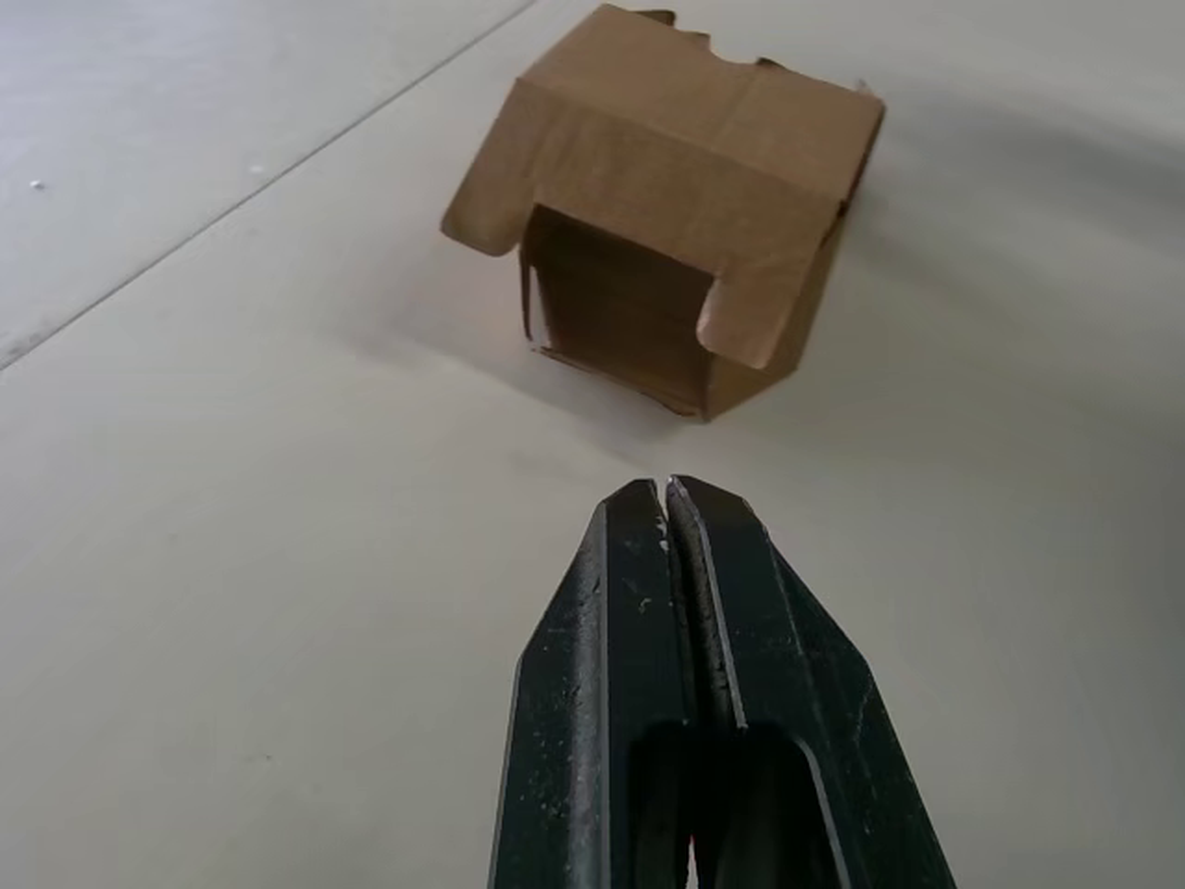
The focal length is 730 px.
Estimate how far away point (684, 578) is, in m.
0.070
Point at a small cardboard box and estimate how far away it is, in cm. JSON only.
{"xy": [669, 184], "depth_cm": 17.1}
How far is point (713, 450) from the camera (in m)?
0.189
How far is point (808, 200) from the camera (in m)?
0.167
